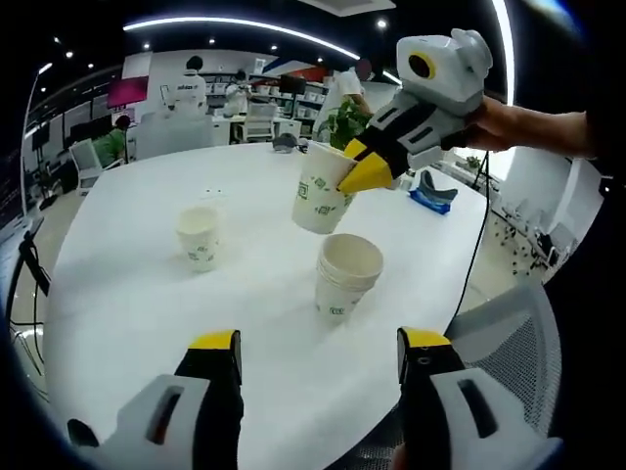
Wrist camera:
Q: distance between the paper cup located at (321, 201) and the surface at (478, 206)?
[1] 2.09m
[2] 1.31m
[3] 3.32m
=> 2
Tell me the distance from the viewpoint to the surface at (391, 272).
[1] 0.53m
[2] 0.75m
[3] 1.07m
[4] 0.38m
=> 4
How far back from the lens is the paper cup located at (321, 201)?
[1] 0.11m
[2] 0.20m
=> 2
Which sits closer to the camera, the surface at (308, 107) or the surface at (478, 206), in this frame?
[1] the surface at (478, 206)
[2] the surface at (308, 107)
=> 1
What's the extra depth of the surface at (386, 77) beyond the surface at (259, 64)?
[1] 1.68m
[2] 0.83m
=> 2
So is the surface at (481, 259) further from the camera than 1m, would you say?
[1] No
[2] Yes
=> 2
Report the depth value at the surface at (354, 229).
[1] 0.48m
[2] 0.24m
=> 1
